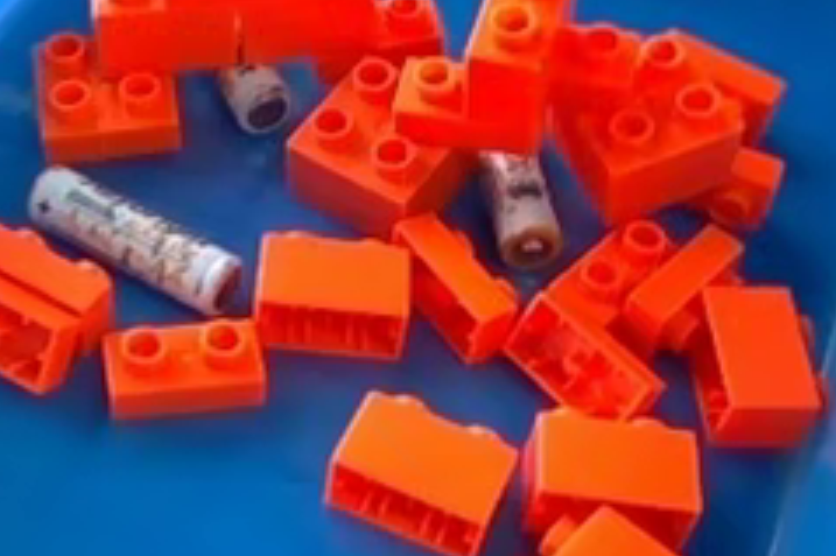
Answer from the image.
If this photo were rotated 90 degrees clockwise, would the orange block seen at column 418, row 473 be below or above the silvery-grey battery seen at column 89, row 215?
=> Below.
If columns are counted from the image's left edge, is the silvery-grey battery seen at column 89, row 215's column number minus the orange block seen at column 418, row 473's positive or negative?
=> Negative.
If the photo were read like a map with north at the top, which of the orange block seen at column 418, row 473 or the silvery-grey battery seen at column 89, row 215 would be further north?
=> The silvery-grey battery.
